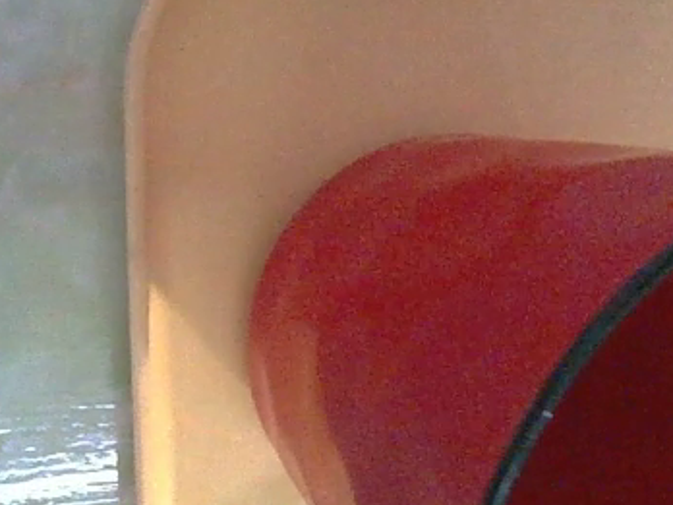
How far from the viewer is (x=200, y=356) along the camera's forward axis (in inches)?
5.99

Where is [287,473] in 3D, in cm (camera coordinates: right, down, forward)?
(-1.1, 4.9, 16.8)

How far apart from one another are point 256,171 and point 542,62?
0.221 ft

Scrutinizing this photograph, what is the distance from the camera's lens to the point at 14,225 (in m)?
0.135

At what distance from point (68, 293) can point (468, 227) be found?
7.9 cm

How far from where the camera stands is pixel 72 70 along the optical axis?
0.133 metres

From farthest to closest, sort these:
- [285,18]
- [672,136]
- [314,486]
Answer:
[672,136] > [285,18] > [314,486]

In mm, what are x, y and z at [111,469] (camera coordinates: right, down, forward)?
(-47, 45, 153)

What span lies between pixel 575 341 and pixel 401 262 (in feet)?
0.125

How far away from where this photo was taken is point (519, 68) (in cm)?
16.6

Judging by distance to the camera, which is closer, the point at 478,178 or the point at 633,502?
the point at 478,178

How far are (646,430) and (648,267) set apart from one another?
0.280ft

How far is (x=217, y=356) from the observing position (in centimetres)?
15.4

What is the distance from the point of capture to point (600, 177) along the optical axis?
0.312ft

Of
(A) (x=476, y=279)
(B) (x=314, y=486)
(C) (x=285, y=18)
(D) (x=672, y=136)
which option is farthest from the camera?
(D) (x=672, y=136)

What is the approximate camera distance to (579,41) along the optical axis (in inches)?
6.70

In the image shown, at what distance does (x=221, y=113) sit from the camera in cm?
14.1

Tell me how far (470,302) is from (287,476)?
9.1 cm

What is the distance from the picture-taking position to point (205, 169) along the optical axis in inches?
5.62

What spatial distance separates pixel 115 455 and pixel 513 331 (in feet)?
0.329

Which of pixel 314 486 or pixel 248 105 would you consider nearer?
pixel 314 486

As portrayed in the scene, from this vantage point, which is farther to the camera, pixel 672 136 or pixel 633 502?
pixel 672 136

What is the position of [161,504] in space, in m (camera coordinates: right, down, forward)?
(-0.037, 0.053, 0.157)
